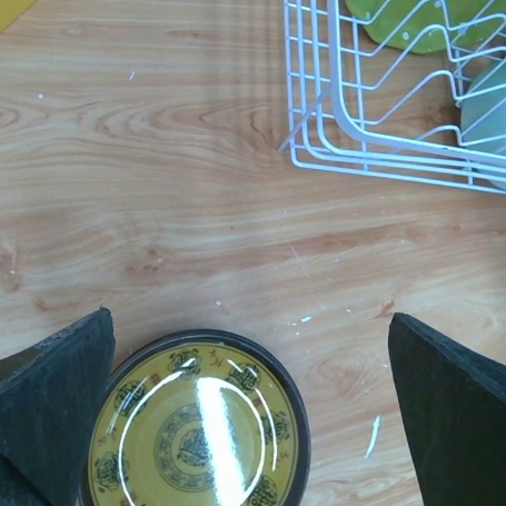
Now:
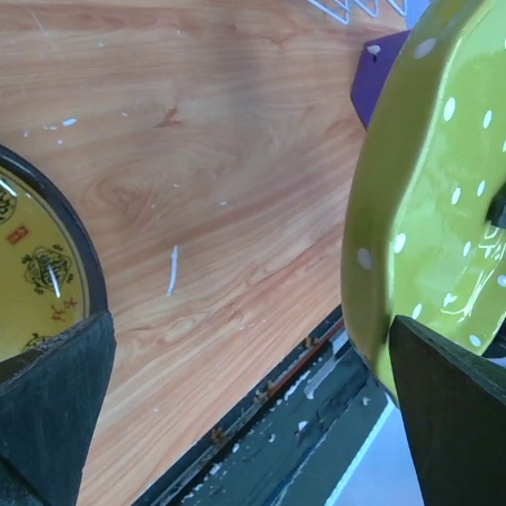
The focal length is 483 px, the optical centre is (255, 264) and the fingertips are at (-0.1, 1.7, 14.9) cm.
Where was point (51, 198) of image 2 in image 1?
[280, 377]
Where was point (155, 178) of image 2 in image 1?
[367, 359]
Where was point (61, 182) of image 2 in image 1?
[292, 363]
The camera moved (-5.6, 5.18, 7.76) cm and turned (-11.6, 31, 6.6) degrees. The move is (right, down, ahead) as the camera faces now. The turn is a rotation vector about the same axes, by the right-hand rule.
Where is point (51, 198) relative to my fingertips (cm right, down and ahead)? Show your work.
Same point in image 1: (280, 377)
Lens distortion: small
Without the rotation = (280, 377) rotated by (11.6, -31, -6.6) degrees = (10, 295)
Parallax in y = 295 - 198 = 97 px
Pixels from centre = 295 - 264 = 31 px
Depth = (focal length * move down - pixels from centre * move ahead) / parallax = (483 * 5.18 - 31 * 7.76) / 97 = (2501.94 - 240.56) / 97 = 2261.38 / 97 = 23.3 cm
Right of the camera = (x - centre x) * depth / focal length = (51 - 255) * 23.3 / 483 = -9.8 cm
Down from the camera = (y - centre y) * depth / focal length = (198 - 264) * 23.3 / 483 = -3.2 cm
From the fingertips = (right, down, depth) - fingertips = (-9.8, -3.2, 23.3) - (-0.1, 1.7, 14.9) = (-9.7, -4.9, 8.4) cm
Is that point where the fingertips would close? no
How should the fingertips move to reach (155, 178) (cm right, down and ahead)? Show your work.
Same point in image 1: (367, 359)
Lens distortion: small
Without the rotation = (367, 359) rotated by (11.6, -31, -6.6) degrees = (103, 261)
Parallax in y = 261 - 178 = 83 px
Pixels from centre = 261 - 264 = -3 px
Depth = (focal length * move down - pixels from centre * move ahead) / parallax = (483 * 5.18 - (-3) * 7.76) / 83 = (2501.94 - (-23.28)) / 83 = 2525.22 / 83 = 30.4 cm
Right of the camera = (x - centre x) * depth / focal length = (155 - 255) * 30.4 / 483 = -6.3 cm
Down from the camera = (y - centre y) * depth / focal length = (178 - 264) * 30.4 / 483 = -5.4 cm
From the fingertips = (right, down, depth) - fingertips = (-6.3, -5.4, 30.4) - (-0.1, 1.7, 14.9) = (-6.2, -7.1, 15.5) cm
Is that point where the fingertips would close? no
